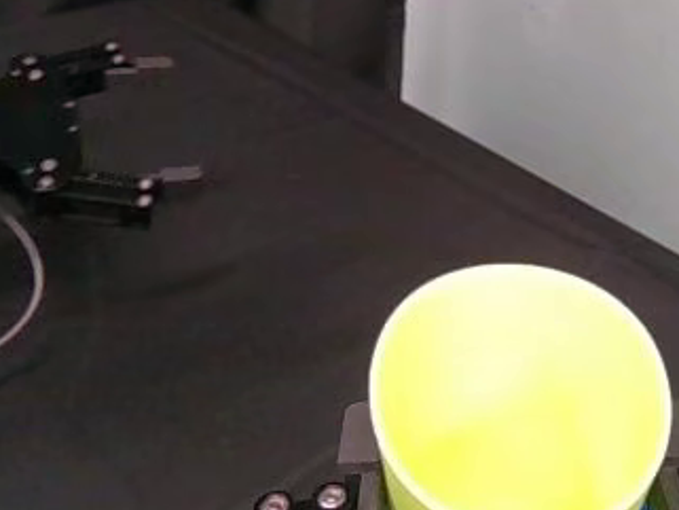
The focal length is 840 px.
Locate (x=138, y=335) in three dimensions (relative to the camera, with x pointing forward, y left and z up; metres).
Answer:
(0.471, 0.105, -0.042)

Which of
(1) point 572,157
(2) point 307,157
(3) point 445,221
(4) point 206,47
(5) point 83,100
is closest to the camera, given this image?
(3) point 445,221

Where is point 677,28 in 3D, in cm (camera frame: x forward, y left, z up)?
(74.0, -31.9, 21.4)

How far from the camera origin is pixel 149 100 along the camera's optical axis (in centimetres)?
69.1

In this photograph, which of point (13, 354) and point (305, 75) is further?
point (305, 75)

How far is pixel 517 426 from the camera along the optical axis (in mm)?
188

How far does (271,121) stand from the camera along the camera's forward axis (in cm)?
66.4

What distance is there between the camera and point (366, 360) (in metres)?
0.454

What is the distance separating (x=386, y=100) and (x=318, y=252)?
0.719 feet

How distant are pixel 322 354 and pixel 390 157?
0.698 feet

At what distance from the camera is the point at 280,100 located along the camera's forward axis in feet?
2.280

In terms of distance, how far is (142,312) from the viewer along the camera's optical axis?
0.487 metres

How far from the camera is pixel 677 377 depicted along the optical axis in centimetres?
43.7

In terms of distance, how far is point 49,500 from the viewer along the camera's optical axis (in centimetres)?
38.9

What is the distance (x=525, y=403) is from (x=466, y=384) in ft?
0.046

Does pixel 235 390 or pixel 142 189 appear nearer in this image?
pixel 142 189

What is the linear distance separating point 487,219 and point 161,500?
10.91 inches

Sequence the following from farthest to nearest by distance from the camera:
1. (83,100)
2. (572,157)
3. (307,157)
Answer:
(572,157)
(83,100)
(307,157)

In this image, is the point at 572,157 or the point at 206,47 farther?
the point at 572,157

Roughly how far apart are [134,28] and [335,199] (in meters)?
0.347

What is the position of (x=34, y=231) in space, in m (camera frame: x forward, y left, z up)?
(0.545, 0.186, 0.016)

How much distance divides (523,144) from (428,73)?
17.8 centimetres

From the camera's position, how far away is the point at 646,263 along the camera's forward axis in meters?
0.517
